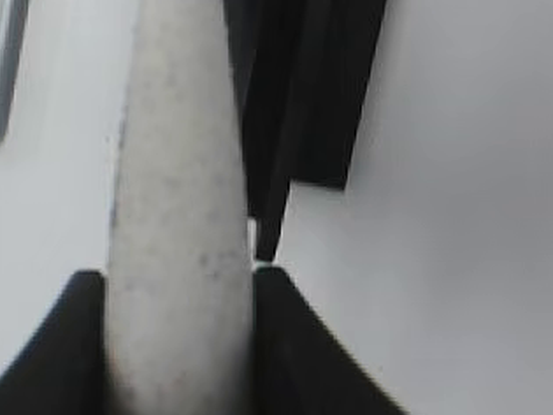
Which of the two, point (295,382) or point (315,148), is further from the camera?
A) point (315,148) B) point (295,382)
A
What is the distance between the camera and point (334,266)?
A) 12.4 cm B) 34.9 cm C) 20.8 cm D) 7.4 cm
B
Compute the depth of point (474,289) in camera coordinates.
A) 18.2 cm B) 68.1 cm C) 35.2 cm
C
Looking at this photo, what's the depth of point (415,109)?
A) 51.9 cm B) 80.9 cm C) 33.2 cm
C
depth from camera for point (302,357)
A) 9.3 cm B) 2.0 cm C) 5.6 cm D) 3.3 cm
A
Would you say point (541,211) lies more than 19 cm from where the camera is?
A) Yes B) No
A
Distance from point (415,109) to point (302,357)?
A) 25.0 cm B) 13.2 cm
A
